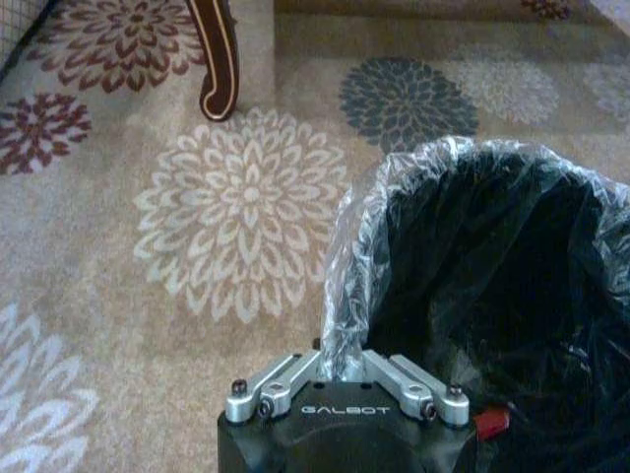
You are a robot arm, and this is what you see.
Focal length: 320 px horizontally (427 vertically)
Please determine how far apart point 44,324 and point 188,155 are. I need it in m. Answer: 0.343 m
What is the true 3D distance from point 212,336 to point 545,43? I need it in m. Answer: 1.261 m
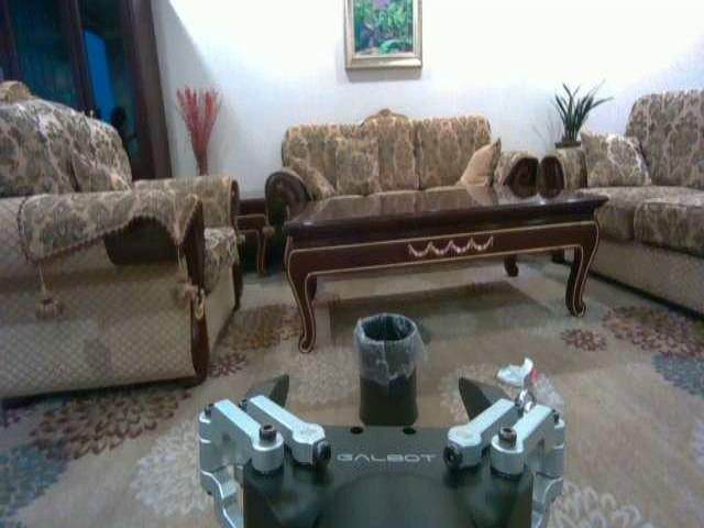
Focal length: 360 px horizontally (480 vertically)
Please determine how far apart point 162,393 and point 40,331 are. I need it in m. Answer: 0.510 m
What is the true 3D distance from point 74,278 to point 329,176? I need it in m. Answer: 2.201 m
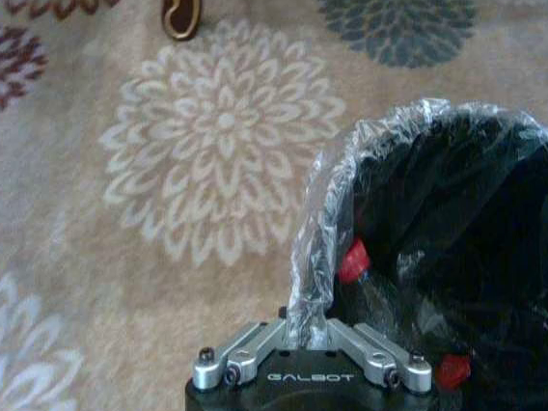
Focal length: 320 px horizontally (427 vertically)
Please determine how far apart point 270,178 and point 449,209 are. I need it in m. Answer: 0.330 m
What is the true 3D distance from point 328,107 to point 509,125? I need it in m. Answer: 0.412 m
